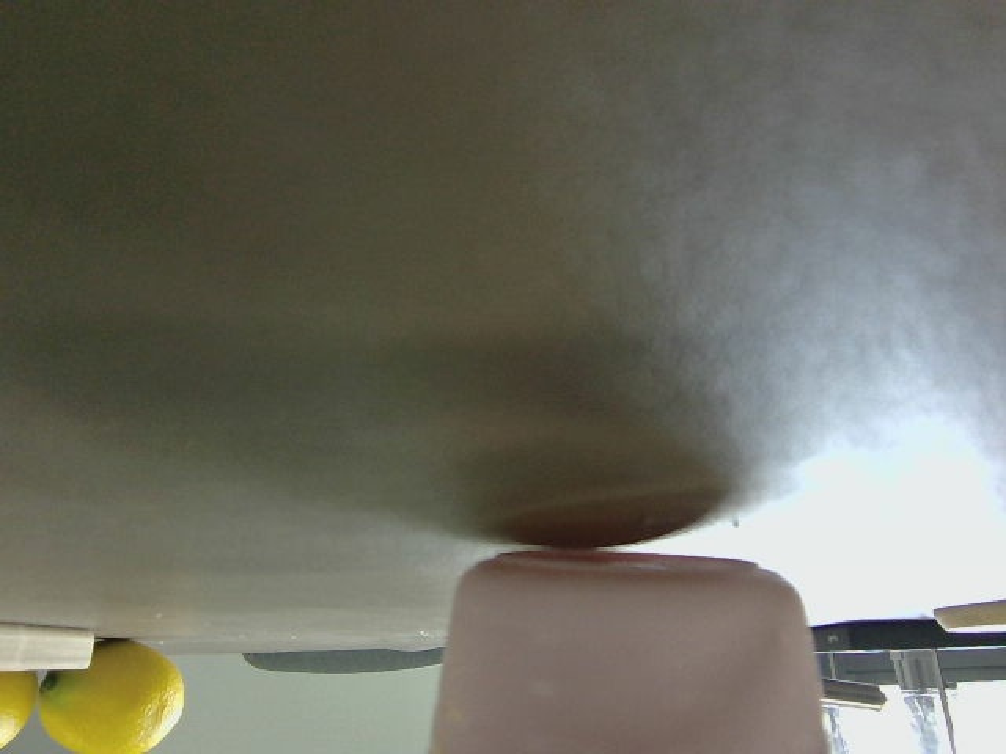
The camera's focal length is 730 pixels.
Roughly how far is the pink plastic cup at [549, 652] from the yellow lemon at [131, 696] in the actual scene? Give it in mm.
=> 422 mm.
